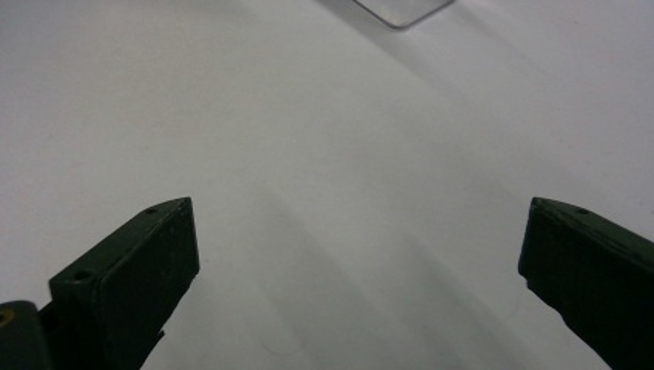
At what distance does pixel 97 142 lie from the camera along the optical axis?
0.150 m

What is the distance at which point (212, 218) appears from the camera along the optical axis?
0.135 metres

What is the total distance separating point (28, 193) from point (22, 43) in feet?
0.322

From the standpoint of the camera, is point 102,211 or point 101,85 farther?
point 101,85

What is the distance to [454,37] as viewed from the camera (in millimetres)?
196

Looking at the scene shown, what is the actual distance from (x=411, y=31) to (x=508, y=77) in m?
0.061

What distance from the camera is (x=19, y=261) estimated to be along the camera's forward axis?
12.3cm

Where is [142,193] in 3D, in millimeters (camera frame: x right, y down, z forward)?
(-76, 4, 139)

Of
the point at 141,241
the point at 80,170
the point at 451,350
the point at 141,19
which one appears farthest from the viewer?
the point at 141,19

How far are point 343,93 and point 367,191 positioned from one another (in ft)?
0.188

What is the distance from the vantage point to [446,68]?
0.184 meters

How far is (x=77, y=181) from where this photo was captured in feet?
0.460

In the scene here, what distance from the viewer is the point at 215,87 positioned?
0.169 m

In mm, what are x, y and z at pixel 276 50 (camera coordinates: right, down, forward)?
(-27, -74, 184)

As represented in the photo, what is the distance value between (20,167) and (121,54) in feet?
0.244

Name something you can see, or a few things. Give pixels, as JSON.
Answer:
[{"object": "clear holder", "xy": [401, 13]}]

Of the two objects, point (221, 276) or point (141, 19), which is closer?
point (221, 276)

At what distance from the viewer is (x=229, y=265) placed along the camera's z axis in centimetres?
12.6
